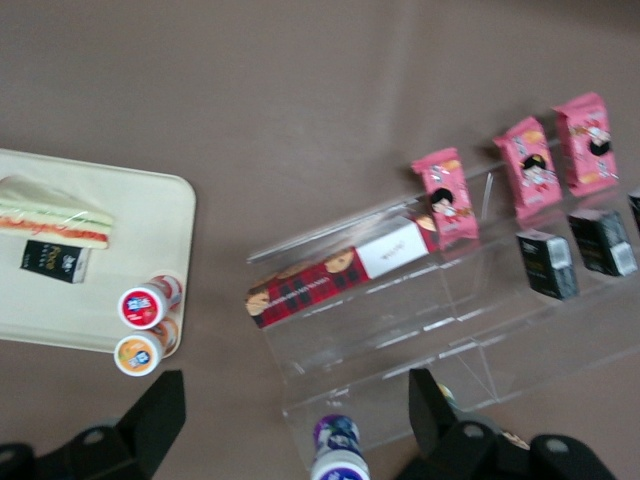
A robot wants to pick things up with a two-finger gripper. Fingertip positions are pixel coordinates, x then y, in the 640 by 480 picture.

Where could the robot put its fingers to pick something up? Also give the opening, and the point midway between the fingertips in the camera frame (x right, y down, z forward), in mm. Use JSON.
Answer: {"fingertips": [[116, 322], [182, 339]], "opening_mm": 88, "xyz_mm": [-230, 119, 505]}

